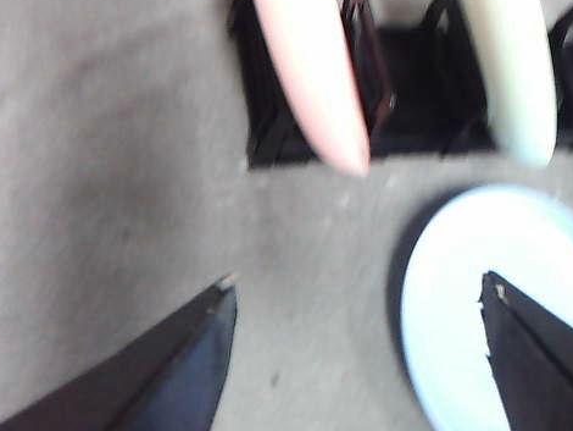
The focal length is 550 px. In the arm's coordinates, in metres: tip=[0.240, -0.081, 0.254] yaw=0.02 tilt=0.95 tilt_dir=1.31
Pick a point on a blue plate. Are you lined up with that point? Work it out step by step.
Blue plate: pixel (515, 231)
Going straight down, the gripper lands at: (212, 415)
Gap right in the picture ≈ 0.219 m
Gap up in the picture ≈ 0.141 m
Picture right, in the arm's axes = (cos(yaw), sin(yaw)) = (cos(0.02), sin(0.02)) = (1.000, 0.020)
Picture up, in the arm's axes = (-sin(yaw), cos(yaw)) = (-0.020, 1.000)
Move = gap right × picture right + gap up × picture up = 0.219 × (1.000, 0.020) + 0.141 × (-0.020, 1.000) = (0.216, 0.145) m
Goal = tip + move = (0.240, -0.081) + (0.216, 0.145) = (0.456, 0.064) m
Length of the move = √(0.216² + 0.145²) = 0.260 m
Lined up (within 0.02 m)? 0.260 ≥ 0.02, so no
